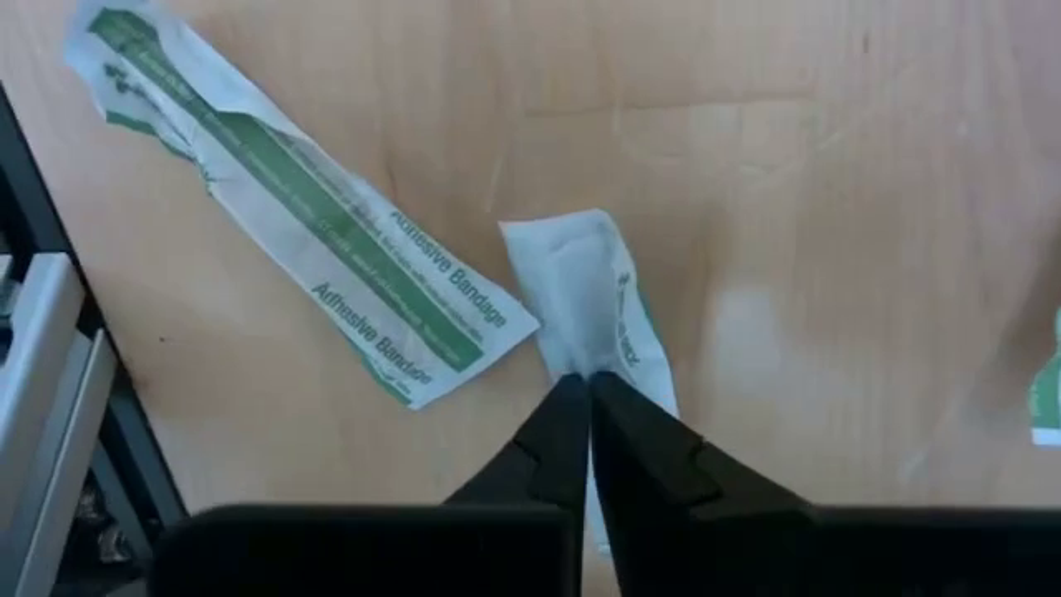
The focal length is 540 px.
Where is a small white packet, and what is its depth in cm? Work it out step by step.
Location: (584, 307)
Endpoints: (537, 336), (642, 301)
Size in pixels = sqrt((642 - 537)^2 + (336 - 301)^2) = 111 px
Physical size: about 2.1 cm
Depth = focal length * physical size / size in pixels = 540 * 2.1 / 111 = 10.2 cm
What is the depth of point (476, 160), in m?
0.09
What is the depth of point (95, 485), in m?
0.12
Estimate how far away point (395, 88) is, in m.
0.09
